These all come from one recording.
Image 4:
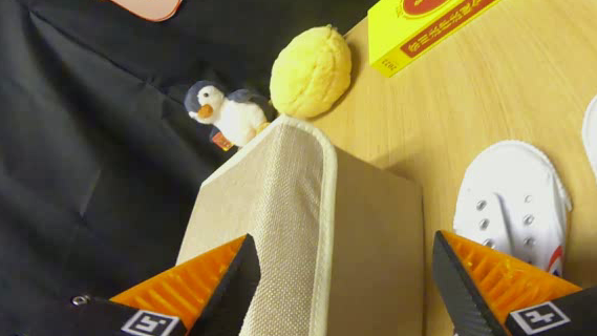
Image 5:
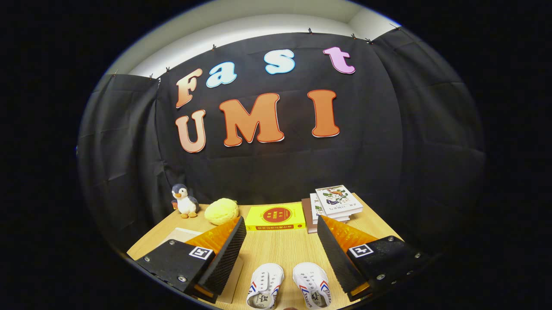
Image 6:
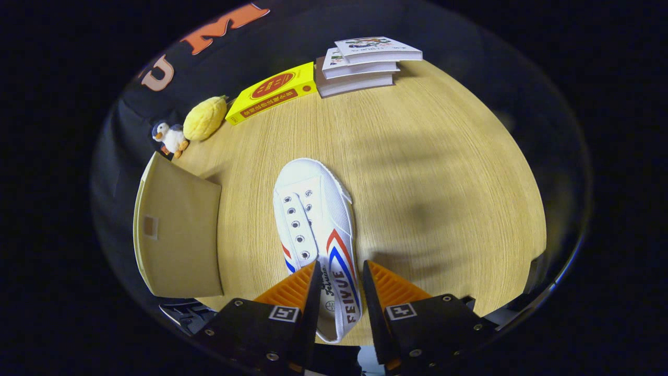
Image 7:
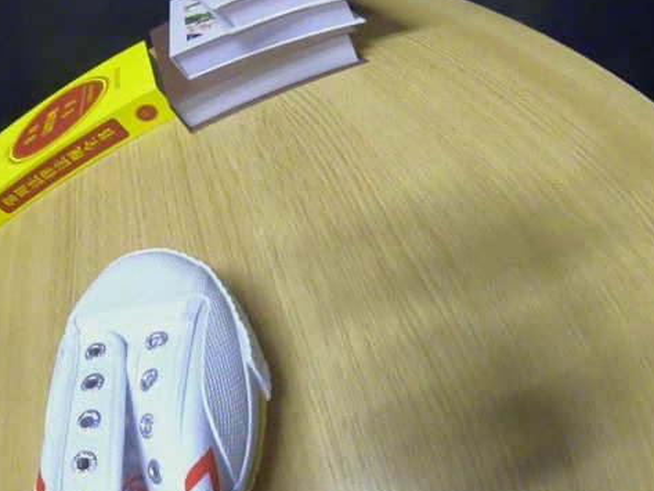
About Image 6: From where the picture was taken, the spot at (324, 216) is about 0.169 m away.
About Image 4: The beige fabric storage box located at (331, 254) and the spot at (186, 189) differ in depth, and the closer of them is the beige fabric storage box located at (331, 254).
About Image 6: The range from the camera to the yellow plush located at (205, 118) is 0.340 m.
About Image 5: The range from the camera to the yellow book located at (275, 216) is 0.586 m.
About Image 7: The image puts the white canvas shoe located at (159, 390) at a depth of 0.143 m.
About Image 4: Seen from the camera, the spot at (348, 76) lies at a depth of 0.559 m.
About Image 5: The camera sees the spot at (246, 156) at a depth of 0.835 m.
